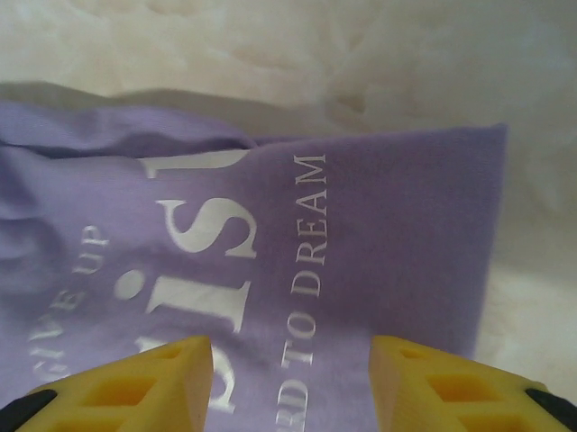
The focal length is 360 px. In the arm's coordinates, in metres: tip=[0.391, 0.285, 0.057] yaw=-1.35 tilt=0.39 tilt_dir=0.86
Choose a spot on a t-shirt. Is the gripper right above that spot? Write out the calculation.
T-shirt: pixel (157, 227)
Where the gripper would land: (299, 335)
Offset right in the image ≈ -0.051 m
Offset up in the image ≈ 0.029 m
Image right, in the arm's axes = (cos(yaw), sin(yaw)) = (cos(-1.35), sin(-1.35)) = (0.219, -0.976)
Image up, in the arm's axes = (-sin(yaw), cos(yaw)) = (0.976, 0.219)
Move = offset right · image right + offset up · image up = -0.051 · (0.219, -0.976) + 0.029 · (0.976, 0.219) = (0.017, 0.056) m
Target = tip + move = (0.391, 0.285) + (0.017, 0.056) = (0.408, 0.341) m
Distance to move = √(0.017² + 0.056²) = 0.059 m
Lined up (within 0.02 m)? 0.059 ≥ 0.02, so no
